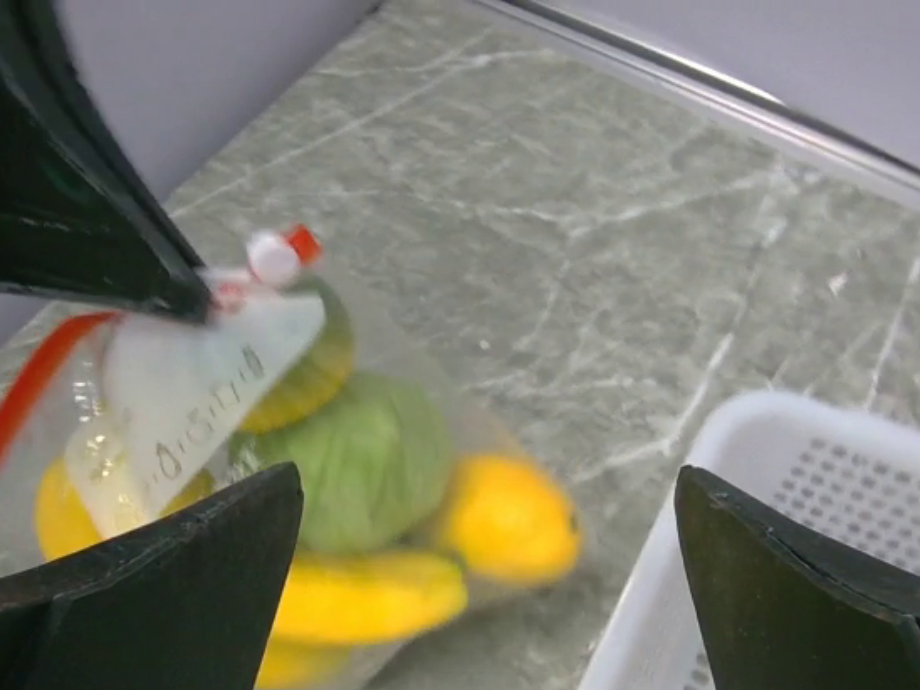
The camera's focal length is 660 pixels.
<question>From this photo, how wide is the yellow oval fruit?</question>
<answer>6.7 centimeters.</answer>
